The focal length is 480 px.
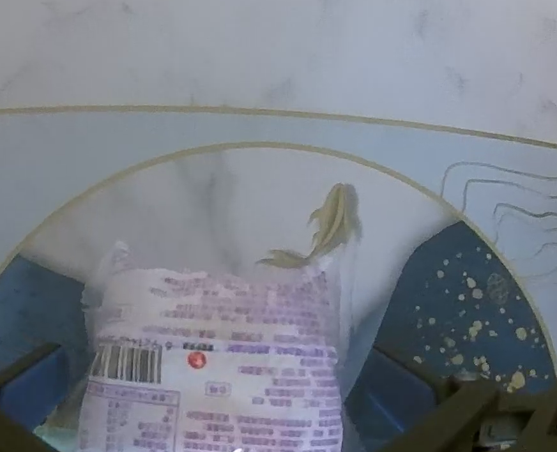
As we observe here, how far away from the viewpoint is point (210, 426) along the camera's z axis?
118 mm

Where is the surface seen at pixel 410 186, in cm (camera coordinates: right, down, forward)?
(6.0, -1.8, 21.0)

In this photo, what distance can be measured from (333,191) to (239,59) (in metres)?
0.10

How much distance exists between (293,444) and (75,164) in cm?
15.5

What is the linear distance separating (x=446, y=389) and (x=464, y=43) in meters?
0.25

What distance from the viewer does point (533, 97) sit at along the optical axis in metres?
0.25

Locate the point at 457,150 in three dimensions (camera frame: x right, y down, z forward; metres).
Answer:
(0.090, -0.038, 0.224)

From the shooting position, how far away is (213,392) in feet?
0.40

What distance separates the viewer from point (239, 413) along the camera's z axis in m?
0.12

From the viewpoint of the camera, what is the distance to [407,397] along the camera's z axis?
101mm

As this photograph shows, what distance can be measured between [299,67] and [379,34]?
6.2 centimetres

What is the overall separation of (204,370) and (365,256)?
0.301 feet

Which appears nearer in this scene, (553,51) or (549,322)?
(549,322)

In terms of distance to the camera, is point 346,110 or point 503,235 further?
point 346,110

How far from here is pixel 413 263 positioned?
19.0 cm

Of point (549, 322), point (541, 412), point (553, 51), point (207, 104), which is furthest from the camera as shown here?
point (553, 51)

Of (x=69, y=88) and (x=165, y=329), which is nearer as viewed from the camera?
(x=165, y=329)

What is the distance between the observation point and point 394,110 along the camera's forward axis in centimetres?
23.3

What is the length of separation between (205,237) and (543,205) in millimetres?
166

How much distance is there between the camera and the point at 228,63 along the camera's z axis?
242 mm

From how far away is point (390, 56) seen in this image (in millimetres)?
256

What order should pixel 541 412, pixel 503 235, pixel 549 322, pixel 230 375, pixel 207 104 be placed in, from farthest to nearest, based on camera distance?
pixel 207 104, pixel 503 235, pixel 549 322, pixel 230 375, pixel 541 412

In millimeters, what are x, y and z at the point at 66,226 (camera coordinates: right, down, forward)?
(-88, 0, 186)
